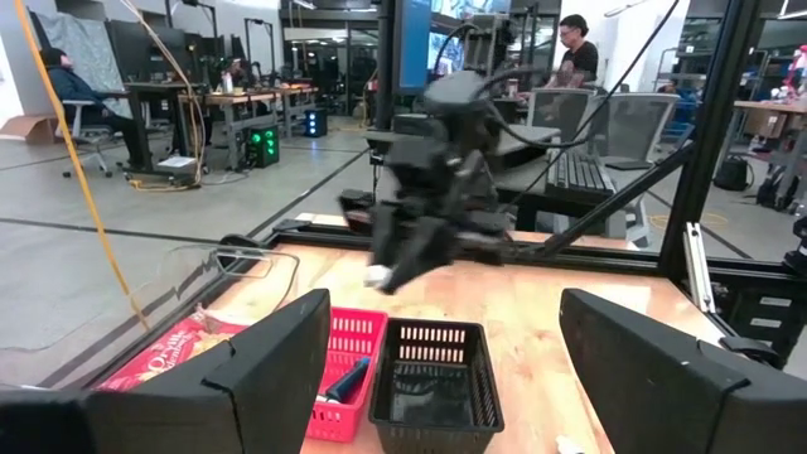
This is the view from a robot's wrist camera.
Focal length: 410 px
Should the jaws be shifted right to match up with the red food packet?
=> No
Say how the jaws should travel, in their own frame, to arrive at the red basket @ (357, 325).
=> Left by 2.7 inches, down by 8.5 inches, forward by 12.6 inches
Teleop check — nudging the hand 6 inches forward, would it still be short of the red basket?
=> Yes
